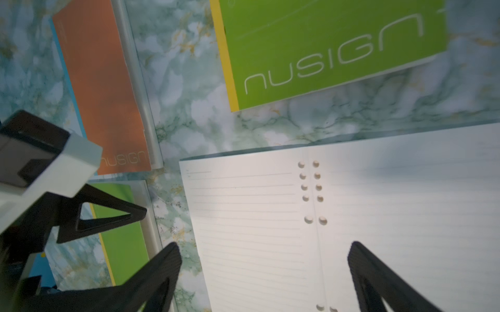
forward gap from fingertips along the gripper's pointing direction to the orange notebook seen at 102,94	6.5 in
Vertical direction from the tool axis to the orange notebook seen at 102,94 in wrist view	Up
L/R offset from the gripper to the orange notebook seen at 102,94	7.8 in to the left
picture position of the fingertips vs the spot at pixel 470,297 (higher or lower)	Higher
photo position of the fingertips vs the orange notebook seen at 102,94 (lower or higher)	Lower
